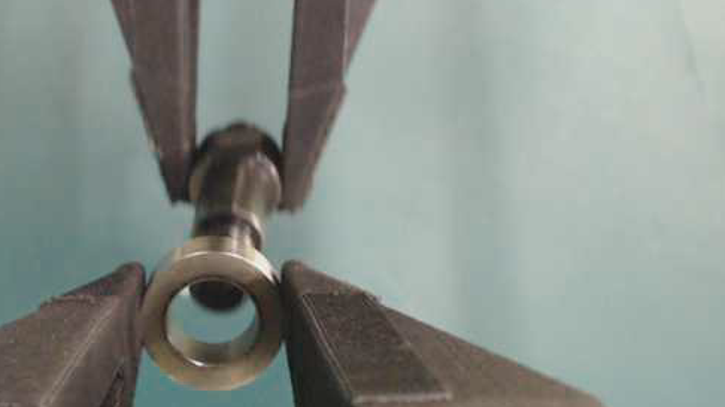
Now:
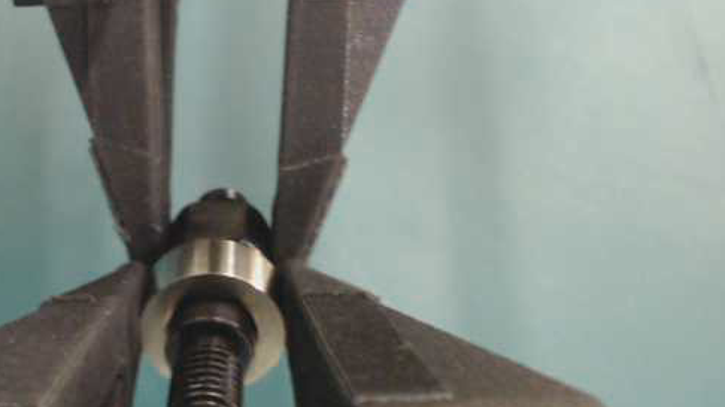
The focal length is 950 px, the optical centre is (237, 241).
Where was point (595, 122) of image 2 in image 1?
[586, 110]
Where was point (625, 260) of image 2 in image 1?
[613, 237]
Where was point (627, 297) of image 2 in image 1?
[614, 271]
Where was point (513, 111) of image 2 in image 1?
[508, 98]
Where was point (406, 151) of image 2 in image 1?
[406, 134]
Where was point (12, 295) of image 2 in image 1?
[36, 264]
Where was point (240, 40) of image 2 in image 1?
[251, 31]
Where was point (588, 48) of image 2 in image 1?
[580, 41]
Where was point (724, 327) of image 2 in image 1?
[706, 300]
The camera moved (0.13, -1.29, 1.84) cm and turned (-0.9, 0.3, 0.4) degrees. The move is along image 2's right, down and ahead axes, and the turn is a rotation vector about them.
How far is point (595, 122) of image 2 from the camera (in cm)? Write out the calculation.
In image 1: (586, 110)
Lens distortion: small
Without the rotation = (586, 110) rotated by (0.9, -0.3, -0.4) degrees = (580, 93)
Shift in y = 93 - 122 = -29 px
Pixels from centre = 93 - 241 = -148 px
Depth = (focal length × move down - pixels from centre × move ahead) / shift = (950 × (-1.29) - (-148) × 1.84) / (-29) = (-1225.5 - (-272.32)) / (-29) = -953.18 / (-29) = 32.9 cm
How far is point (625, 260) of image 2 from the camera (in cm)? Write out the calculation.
In image 1: (613, 237)
Lens distortion: small
Without the rotation = (613, 237) rotated by (0.9, -0.3, -0.4) degrees = (607, 219)
Shift in y = 219 - 260 = -41 px
Pixels from centre = 219 - 241 = -22 px
Depth = (focal length × move down - pixels from centre × move ahead) / shift = (950 × (-1.29) - (-22) × 1.84) / (-41) = (-1225.5 - (-40.48)) / (-41) = -1185.02 / (-41) = 28.9 cm
